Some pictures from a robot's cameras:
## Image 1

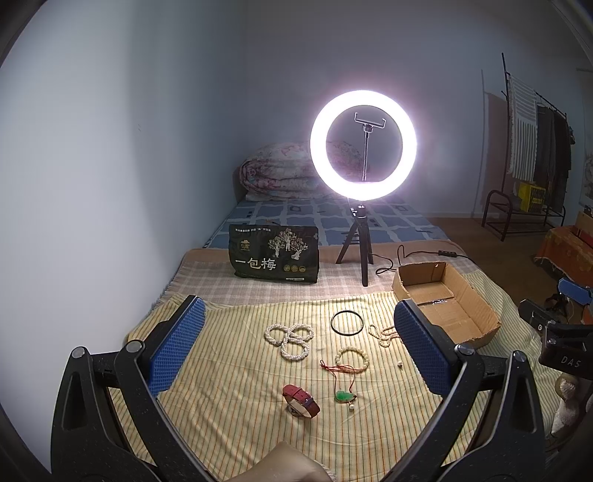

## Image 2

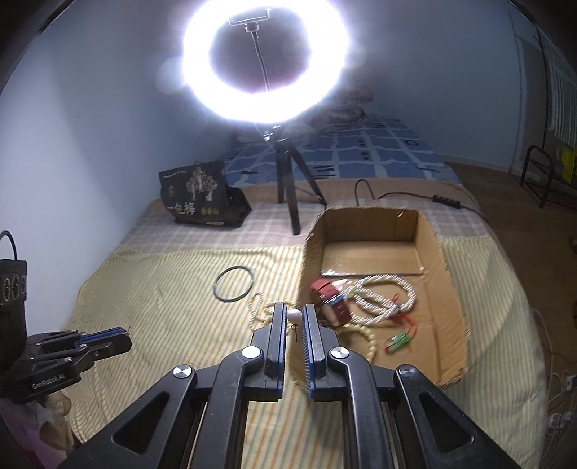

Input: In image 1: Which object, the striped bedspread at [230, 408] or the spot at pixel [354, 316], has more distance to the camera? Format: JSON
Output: {"value": "spot at pixel [354, 316]"}
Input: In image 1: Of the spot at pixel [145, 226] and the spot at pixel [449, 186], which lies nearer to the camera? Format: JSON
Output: {"value": "spot at pixel [145, 226]"}
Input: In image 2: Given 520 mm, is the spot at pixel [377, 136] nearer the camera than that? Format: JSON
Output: {"value": false}
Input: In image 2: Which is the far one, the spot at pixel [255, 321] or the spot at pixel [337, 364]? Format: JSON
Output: {"value": "spot at pixel [255, 321]"}
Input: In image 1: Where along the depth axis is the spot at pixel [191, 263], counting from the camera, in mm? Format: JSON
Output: {"value_mm": 668}
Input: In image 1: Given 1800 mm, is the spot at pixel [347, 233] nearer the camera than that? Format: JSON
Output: {"value": true}
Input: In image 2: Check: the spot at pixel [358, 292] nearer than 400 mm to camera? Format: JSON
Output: {"value": true}
